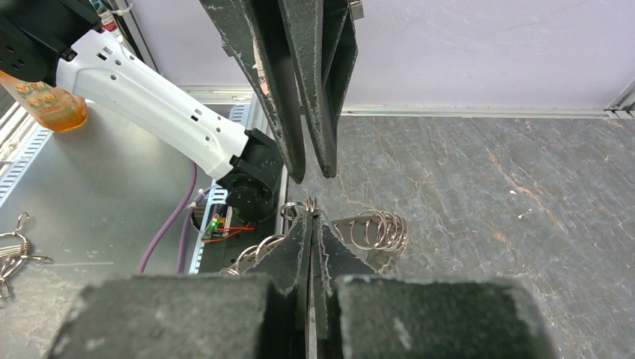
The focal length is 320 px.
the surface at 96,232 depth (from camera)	49.5 cm
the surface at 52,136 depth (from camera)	61.4 cm
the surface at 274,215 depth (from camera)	50.3 cm
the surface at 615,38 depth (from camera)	59.3 cm
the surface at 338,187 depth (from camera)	54.9 cm
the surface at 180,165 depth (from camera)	57.4 cm
